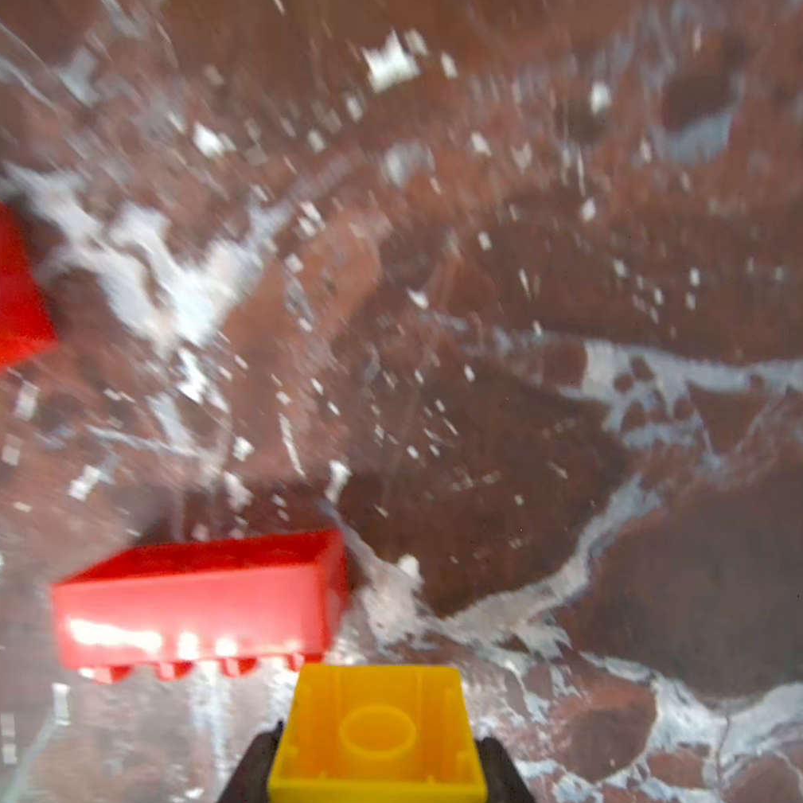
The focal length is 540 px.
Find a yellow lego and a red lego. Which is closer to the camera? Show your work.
Yellow lego: pixel (376, 785), depth ≈ 7.7 cm
Red lego: pixel (232, 600), depth ≈ 11.8 cm
Comparison: 7.7 < 11.8
Closer to the camera: yellow lego
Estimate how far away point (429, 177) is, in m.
0.14
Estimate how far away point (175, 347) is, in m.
0.15
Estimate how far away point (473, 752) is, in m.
0.08
